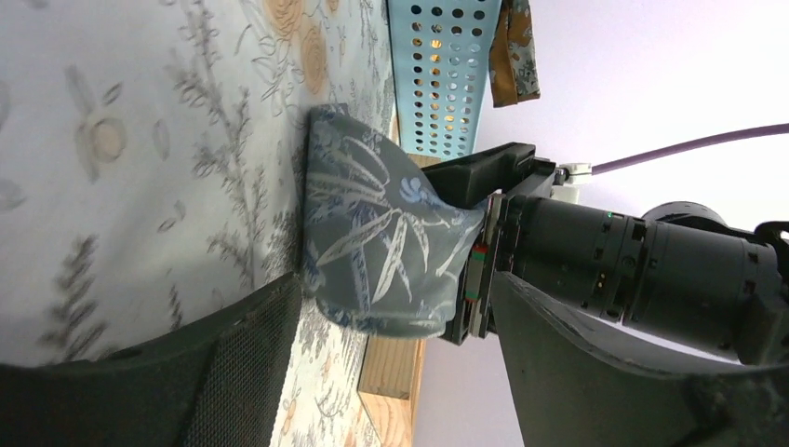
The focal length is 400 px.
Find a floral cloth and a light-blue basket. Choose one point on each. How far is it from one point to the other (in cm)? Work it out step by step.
Floral cloth: at (390, 237), depth ≈ 16.5 cm
Light-blue basket: at (442, 30), depth ≈ 30.7 cm
Offset in the image plane ≈ 16.0 cm
Depth offset = 30.7 − 16.5 = 14.2 cm
Total distance = √(offset in the image plane² + depth offset²) = √(16.0² + 14.2²) = 21.4 cm
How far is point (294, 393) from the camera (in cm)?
20.2
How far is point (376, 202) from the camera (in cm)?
16.2
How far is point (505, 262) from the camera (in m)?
0.203
